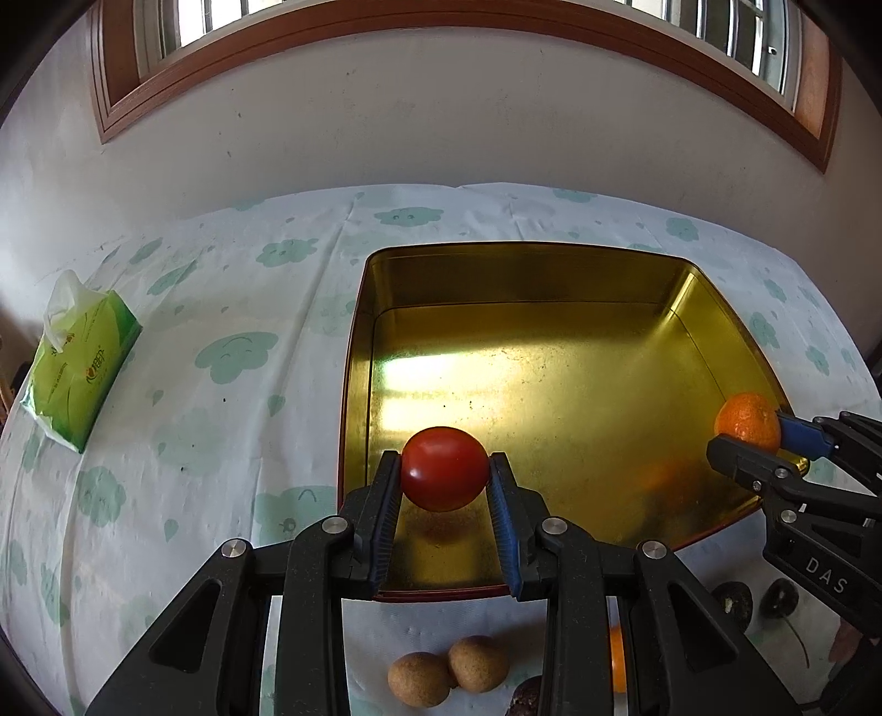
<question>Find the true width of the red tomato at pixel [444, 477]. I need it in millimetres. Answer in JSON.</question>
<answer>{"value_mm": 28}</answer>
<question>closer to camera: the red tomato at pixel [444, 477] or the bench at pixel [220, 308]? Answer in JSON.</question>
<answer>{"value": "red tomato"}</answer>
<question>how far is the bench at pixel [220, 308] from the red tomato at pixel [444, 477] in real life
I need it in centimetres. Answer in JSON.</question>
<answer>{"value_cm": 24.5}</answer>
